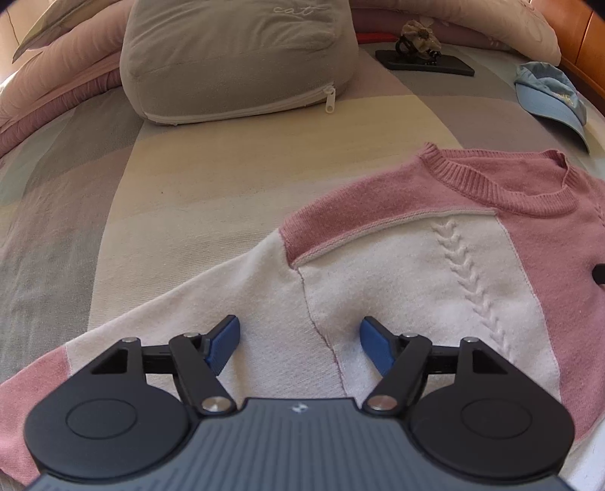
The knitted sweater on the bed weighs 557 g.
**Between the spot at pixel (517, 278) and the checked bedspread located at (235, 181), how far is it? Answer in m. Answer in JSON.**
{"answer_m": 0.237}

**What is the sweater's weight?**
The sweater weighs 557 g.

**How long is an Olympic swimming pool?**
An Olympic swimming pool is 50 metres long.

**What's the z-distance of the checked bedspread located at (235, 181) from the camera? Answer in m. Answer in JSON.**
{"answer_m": 0.225}

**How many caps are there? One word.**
One

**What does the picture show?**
A gripper with blue fingertips is over a pink and white knitted sweater spread on a checked bed, with a grey zipped cushion, a cap and bedding behind it.

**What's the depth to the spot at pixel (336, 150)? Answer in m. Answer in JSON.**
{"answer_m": 0.240}

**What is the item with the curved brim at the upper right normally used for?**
Shading the head from sun

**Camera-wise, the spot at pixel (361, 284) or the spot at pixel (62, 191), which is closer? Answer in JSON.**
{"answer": "spot at pixel (361, 284)"}

